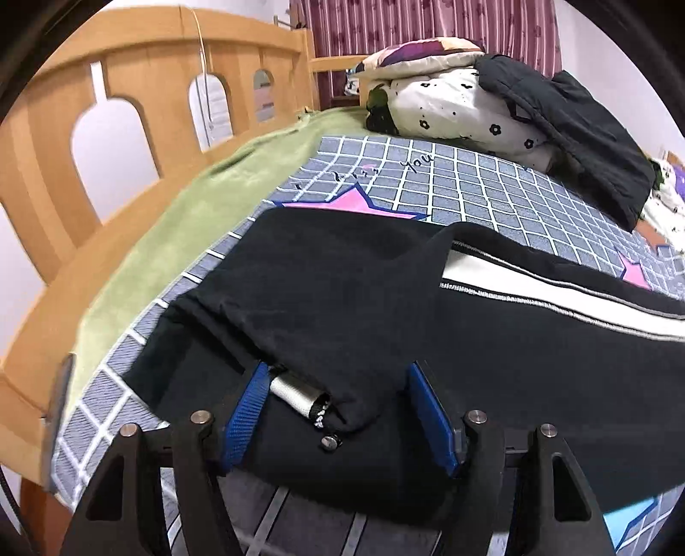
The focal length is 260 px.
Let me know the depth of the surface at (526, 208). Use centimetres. about 30.4 centimetres
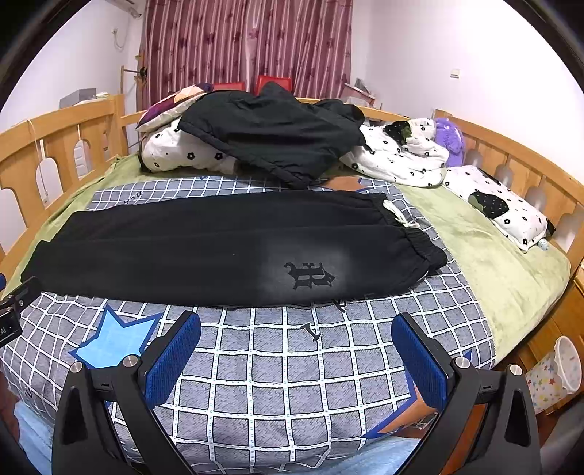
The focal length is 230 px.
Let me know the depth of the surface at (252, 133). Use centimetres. about 56.3 centimetres
